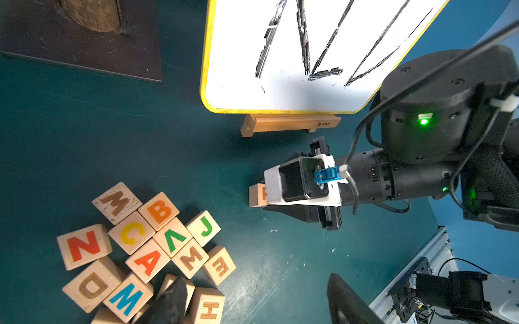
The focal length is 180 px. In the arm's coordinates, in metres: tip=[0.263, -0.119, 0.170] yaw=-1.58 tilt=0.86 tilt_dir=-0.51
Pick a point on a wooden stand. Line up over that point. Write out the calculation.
Wooden stand: at (289, 124)
Going straight down, the gripper lands at: (200, 251)
Gap right in the picture ≈ 0.117 m
Gap up in the picture ≈ 0.167 m
Picture right, in the arm's axes = (cos(yaw), sin(yaw)) = (cos(-1.58), sin(-1.58)) = (-0.009, -1.000)
Picture up, in the arm's axes = (-sin(yaw), cos(yaw)) = (1.000, -0.009)
Move = gap right * picture right + gap up * picture up = 0.117 * (-0.009, -1.000) + 0.167 * (1.000, -0.009) = (0.166, -0.119) m
New position = tip + move = (0.263, -0.119) + (0.166, -0.119) = (0.429, -0.238) m
Length of the move = sqrt(0.166^2 + (-0.119)^2) = 0.204 m
Lined up before moving (within 0.02 m)? 0.204 >= 0.02, so no
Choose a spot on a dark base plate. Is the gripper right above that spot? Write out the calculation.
Dark base plate: at (84, 48)
Going straight down, the gripper lands at: (200, 251)
Gap right in the picture ≈ -0.141 m
Gap up in the picture ≈ 0.214 m
Picture right, in the arm's axes = (cos(yaw), sin(yaw)) = (cos(-1.58), sin(-1.58)) = (-0.009, -1.000)
Picture up, in the arm's axes = (-sin(yaw), cos(yaw)) = (1.000, -0.009)
Move = gap right * picture right + gap up * picture up = -0.141 * (-0.009, -1.000) + 0.214 * (1.000, -0.009) = (0.215, 0.139) m
New position = tip + move = (0.263, -0.119) + (0.215, 0.139) = (0.478, 0.020) m
Length of the move = sqrt(0.215^2 + 0.139^2) = 0.256 m
Lined up (within 0.02 m)? 0.256 >= 0.02, so no
